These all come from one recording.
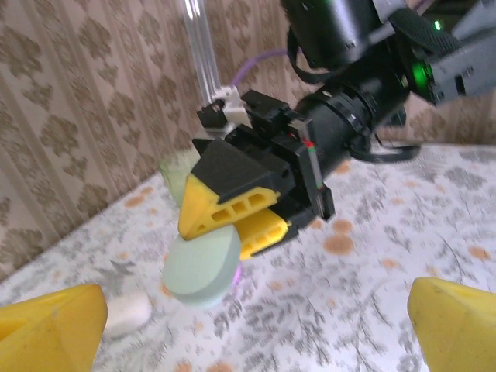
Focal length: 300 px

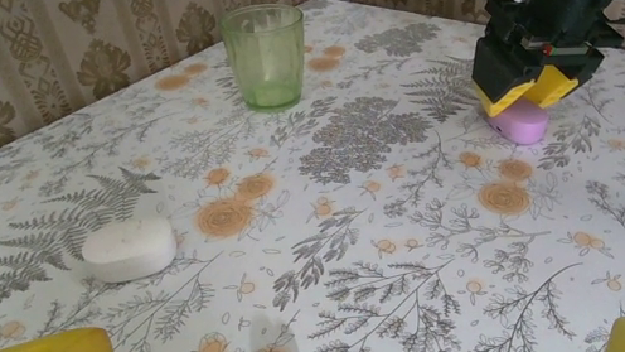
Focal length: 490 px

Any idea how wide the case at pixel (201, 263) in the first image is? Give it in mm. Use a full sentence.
In reality, the case at pixel (201, 263) in the first image is 43 millimetres wide.
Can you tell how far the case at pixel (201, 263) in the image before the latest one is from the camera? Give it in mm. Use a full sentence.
Seen from the camera, the case at pixel (201, 263) in the image before the latest one lies at a depth of 173 millimetres.
